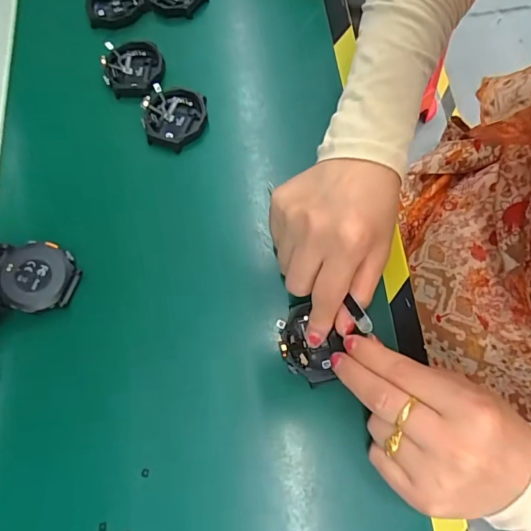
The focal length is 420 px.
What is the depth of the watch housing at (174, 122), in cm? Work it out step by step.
Edges: (174, 88), (174, 152)
Actual size: about 5.1 cm
Size in the image = 152 - 88 = 64 px
Distance from the camera = focal length * actual size / size in the image = 420 * 5.1 / 64 = 33.5 cm
